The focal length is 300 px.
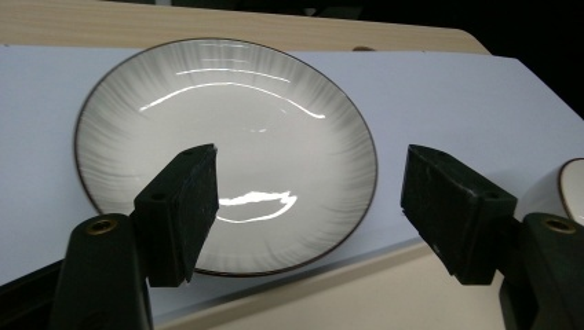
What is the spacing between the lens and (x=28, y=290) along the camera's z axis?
58mm

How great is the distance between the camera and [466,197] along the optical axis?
0.243 feet

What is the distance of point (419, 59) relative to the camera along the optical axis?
1.162ft

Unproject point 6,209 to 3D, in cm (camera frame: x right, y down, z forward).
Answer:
(-15.1, 2.4, 15.6)

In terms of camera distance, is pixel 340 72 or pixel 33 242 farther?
pixel 340 72

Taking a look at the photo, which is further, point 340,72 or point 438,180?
point 340,72

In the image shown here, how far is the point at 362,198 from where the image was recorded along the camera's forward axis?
18.5 cm

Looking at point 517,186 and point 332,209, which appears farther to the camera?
point 517,186

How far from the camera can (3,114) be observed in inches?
7.32

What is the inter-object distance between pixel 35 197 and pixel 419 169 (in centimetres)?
19.5

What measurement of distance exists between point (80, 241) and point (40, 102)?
0.625 feet

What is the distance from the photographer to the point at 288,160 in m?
0.215

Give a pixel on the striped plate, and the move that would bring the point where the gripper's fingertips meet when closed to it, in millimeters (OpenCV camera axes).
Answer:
(227, 147), offset (-54, -14, 96)

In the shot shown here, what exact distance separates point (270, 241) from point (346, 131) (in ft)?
0.337

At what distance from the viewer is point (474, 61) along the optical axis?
393 millimetres

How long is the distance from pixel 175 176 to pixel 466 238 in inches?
2.99

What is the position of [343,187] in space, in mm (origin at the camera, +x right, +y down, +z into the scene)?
(35, 15, 202)

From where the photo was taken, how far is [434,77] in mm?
342
